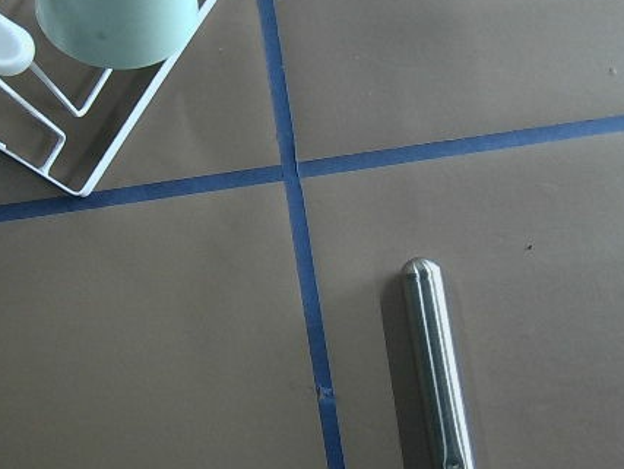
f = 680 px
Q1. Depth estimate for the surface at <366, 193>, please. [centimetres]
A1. The surface at <366, 193> sits about 40.8 cm away.

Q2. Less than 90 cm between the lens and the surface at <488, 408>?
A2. yes

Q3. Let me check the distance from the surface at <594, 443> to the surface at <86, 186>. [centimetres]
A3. It comes to 33.5 cm.

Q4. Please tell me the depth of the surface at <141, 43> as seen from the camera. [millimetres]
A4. Approximately 298 mm.

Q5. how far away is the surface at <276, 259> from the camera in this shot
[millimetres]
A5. That's 402 mm.

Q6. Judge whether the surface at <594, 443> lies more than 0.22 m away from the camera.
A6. yes

